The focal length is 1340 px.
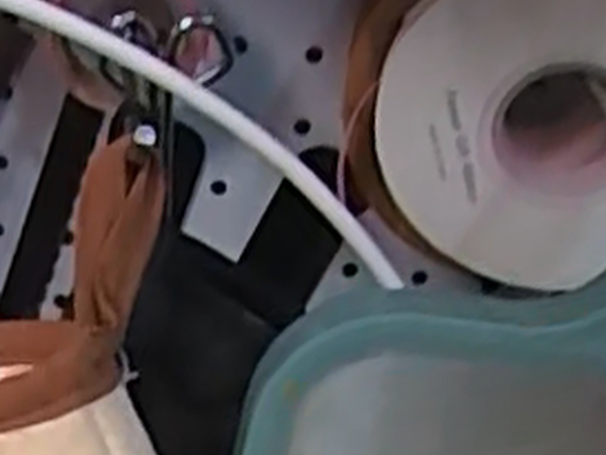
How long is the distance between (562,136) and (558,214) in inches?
1.16

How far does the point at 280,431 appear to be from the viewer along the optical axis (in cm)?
28.0

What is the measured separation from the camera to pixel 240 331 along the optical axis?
297 millimetres

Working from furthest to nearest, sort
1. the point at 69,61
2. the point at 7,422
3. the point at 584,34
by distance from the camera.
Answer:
the point at 69,61, the point at 584,34, the point at 7,422

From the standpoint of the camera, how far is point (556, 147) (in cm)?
41.0

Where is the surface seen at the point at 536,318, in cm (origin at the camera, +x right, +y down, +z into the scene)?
(4.8, 1.9, 28.0)

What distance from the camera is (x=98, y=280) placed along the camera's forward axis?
264 millimetres

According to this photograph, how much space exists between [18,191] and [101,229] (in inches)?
7.57

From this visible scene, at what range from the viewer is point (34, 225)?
17.60 inches

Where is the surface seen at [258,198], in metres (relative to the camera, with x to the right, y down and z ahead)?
(-0.015, -0.010, 0.451)

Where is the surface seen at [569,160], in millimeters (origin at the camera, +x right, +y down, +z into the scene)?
(77, -19, 400)

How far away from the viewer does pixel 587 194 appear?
39.4 cm

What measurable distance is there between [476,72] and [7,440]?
16.8 cm

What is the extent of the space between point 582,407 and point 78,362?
0.350 feet

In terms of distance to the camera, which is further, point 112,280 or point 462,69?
point 462,69

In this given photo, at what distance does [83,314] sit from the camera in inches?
10.49

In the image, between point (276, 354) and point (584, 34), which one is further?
point (584, 34)

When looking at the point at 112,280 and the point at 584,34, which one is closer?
the point at 112,280

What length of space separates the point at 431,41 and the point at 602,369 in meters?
0.113

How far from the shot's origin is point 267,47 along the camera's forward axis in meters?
0.440

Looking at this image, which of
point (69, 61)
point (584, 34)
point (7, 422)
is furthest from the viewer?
point (69, 61)

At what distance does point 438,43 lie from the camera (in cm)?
35.9

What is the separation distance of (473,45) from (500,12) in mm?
11
